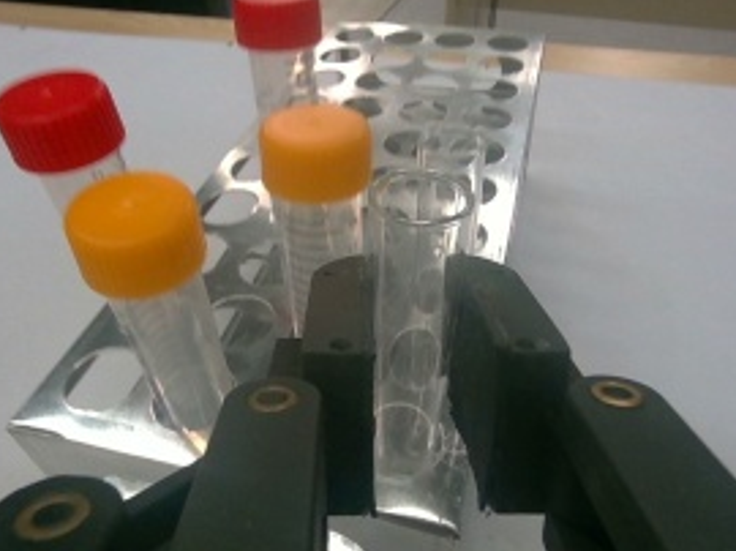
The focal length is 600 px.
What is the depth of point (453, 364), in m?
0.097
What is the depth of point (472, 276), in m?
0.096
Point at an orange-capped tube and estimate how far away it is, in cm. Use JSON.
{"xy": [132, 225], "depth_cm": 9.1}
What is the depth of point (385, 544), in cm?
12.3
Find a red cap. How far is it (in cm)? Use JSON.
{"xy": [55, 115], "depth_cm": 10.4}
